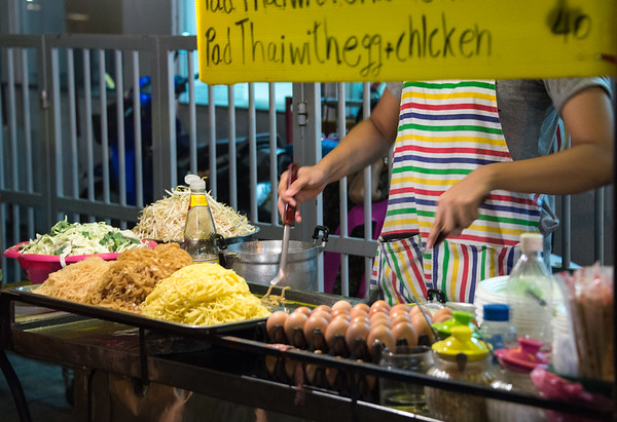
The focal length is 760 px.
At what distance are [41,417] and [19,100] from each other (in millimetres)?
5424

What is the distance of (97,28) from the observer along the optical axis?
7496mm

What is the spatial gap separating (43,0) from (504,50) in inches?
290

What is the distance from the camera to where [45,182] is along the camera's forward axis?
5367 mm

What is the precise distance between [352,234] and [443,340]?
293cm

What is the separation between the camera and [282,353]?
5.05 feet

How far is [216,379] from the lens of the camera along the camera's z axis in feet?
5.56

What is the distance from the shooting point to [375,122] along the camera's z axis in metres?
2.53

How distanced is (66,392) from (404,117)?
2.63 meters

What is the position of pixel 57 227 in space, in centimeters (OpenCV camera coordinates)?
(-97, 6, 291)

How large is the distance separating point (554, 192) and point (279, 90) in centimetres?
469

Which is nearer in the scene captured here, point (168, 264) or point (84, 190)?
point (168, 264)

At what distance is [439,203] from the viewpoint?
179 centimetres

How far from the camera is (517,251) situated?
2.14 metres

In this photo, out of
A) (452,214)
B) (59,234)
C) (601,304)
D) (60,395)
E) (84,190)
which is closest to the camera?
(601,304)

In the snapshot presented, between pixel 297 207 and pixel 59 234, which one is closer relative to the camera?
pixel 297 207

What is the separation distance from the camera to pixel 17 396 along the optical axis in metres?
2.26

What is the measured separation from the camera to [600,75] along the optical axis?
3.83ft

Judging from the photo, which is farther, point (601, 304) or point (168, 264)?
point (168, 264)

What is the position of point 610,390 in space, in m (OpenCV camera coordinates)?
(0.46, 0.27, 1.15)

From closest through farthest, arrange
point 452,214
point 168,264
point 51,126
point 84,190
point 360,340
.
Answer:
point 360,340 < point 452,214 < point 168,264 < point 51,126 < point 84,190

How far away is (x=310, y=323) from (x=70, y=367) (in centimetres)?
85

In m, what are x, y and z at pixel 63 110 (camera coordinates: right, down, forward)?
(-2.59, -1.06, 7.97)
